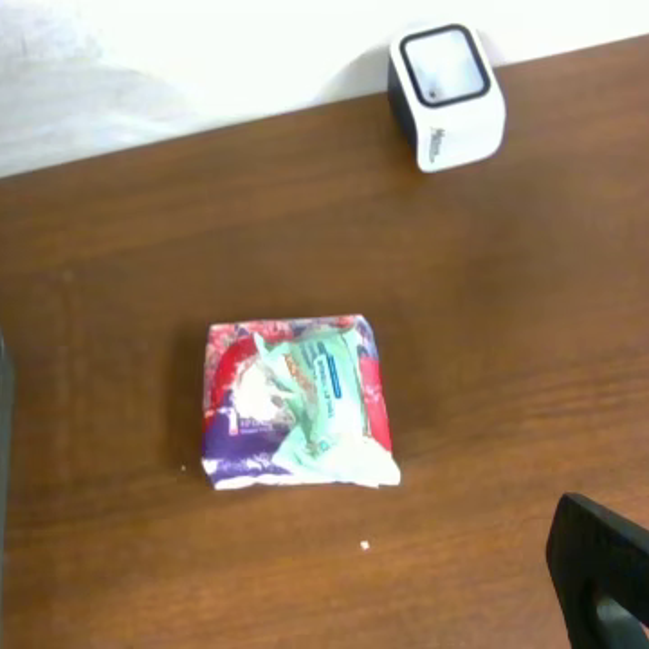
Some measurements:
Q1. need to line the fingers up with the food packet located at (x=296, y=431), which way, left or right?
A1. Right

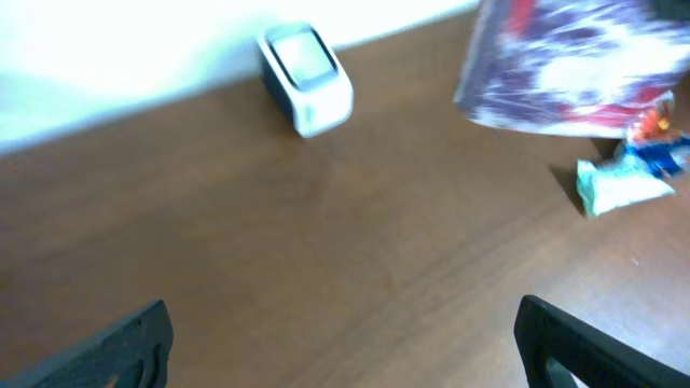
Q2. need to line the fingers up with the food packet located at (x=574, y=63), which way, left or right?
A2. Right

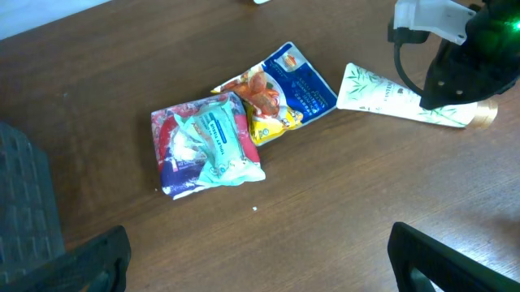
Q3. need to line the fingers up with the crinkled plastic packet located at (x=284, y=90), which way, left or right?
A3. Right

